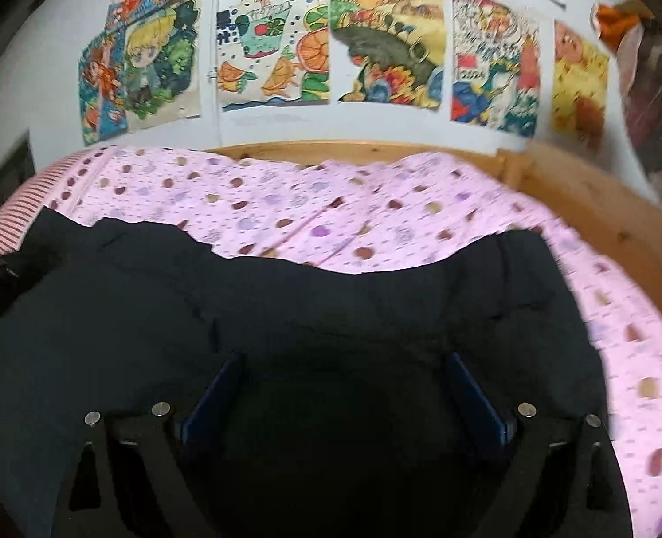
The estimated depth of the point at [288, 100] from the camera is 52.5 cm.
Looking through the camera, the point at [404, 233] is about 26.2 cm away.
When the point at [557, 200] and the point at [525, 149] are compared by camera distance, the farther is the point at [525, 149].
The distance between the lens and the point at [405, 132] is 55.7 cm.
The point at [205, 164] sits 37.0 cm from the camera.
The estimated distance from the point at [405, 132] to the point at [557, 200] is 36.8 cm.
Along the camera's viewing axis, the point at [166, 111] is 52.1 cm out.
